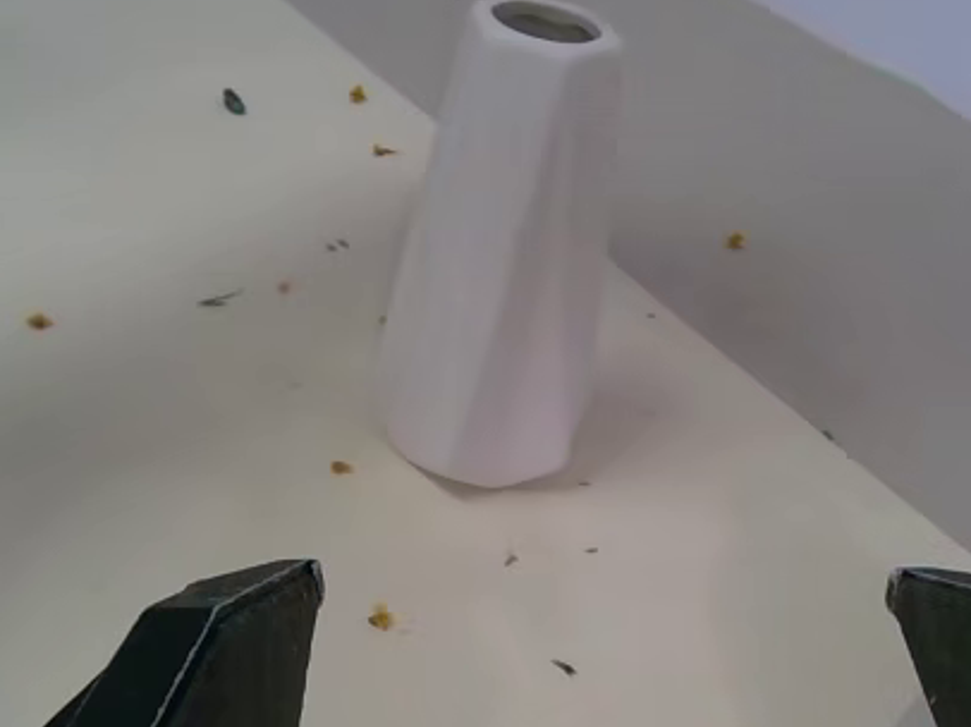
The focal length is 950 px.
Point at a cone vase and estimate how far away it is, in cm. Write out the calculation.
Pixel: (501, 233)
Edge pixels: (413, 224), (606, 258)
Apparent span = √((606 - 413)² + (258 - 224)²) = 196 px
Actual span ≈ 6.0 cm
Distance from the camera = focal length × actual span / apparent span = 950 × 6.0 / 196 = 29.1 cm
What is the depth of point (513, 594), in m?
0.308
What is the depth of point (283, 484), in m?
0.320
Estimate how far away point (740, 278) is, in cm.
47.4
